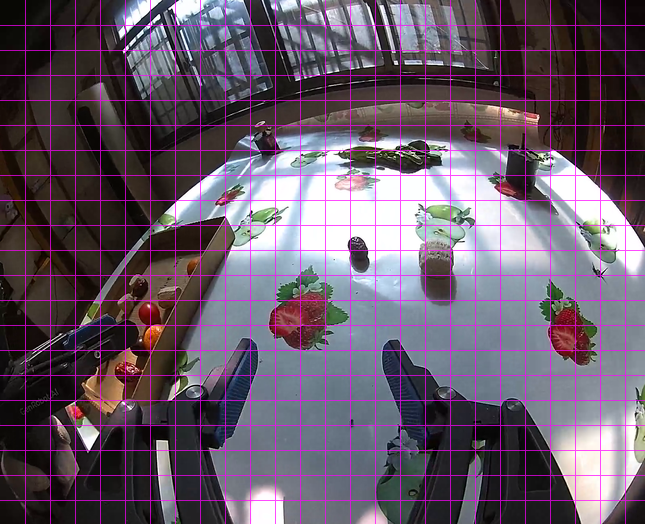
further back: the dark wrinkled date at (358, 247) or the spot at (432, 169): the spot at (432, 169)
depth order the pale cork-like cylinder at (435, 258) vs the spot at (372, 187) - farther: the spot at (372, 187)
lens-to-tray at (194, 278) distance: 26.1 centimeters
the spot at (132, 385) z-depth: 20.8 centimeters
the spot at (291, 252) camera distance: 29.4 centimeters
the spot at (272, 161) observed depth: 56.6 centimeters
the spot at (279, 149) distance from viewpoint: 63.8 centimeters
